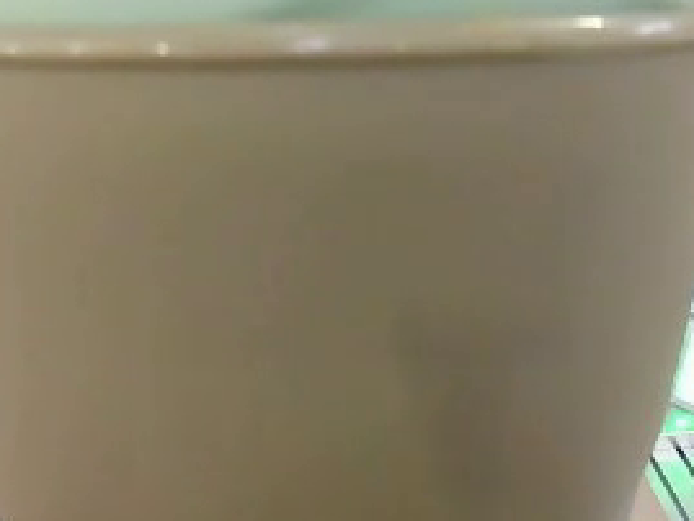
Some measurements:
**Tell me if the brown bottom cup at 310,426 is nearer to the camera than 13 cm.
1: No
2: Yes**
2

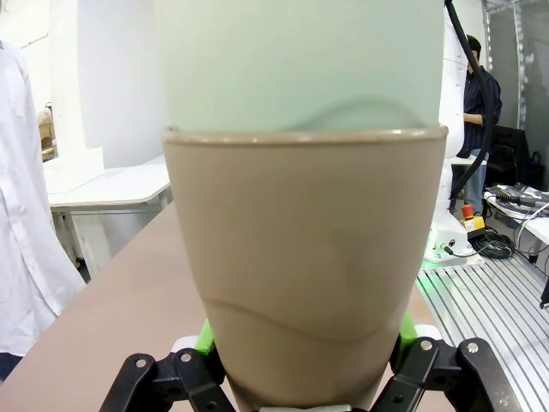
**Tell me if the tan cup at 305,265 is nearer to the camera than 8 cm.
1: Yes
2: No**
1

